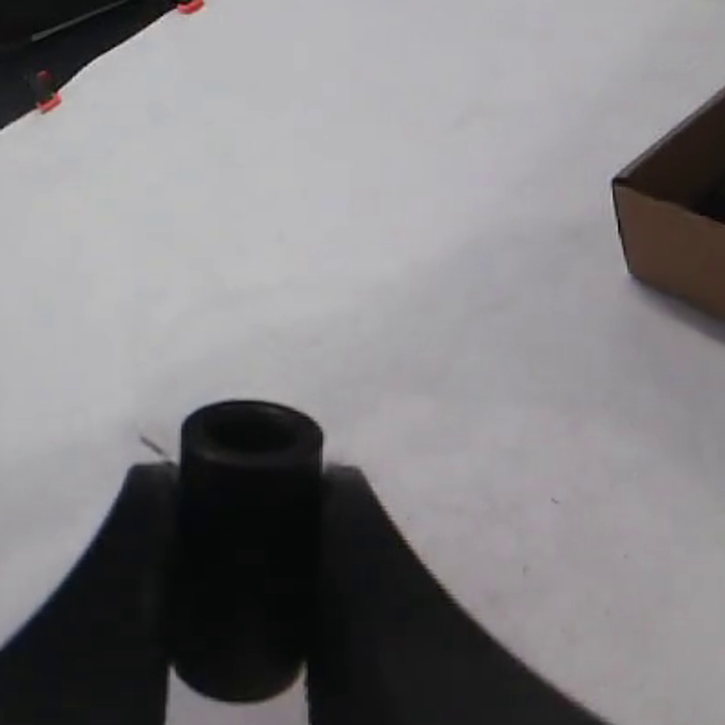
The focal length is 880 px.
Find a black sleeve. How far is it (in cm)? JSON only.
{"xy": [245, 560], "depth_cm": 9.8}
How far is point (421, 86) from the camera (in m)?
0.50
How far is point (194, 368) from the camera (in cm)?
40.7
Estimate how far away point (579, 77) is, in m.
0.45
